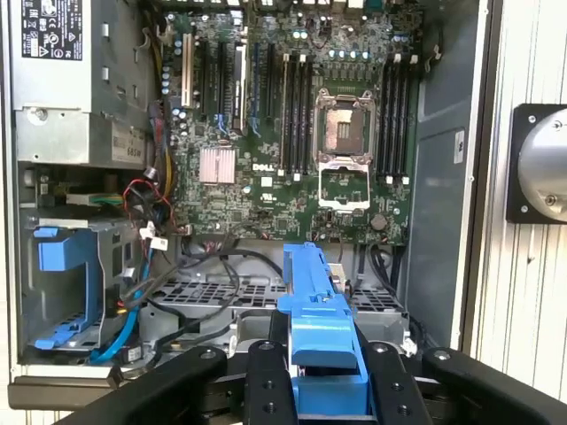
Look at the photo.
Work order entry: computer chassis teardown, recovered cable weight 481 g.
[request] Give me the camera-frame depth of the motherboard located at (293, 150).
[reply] around 441 millimeters
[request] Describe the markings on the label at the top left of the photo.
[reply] It is a dark label with small white text and symbols on it.
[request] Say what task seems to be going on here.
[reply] A robot gripper seems to be working on the inside of an opened desktop computer, perhaps to assemble or take apart its components.
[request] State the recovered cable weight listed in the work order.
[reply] 481 g
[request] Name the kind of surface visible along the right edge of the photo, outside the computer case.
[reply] A pale, ridged metal-looking surface
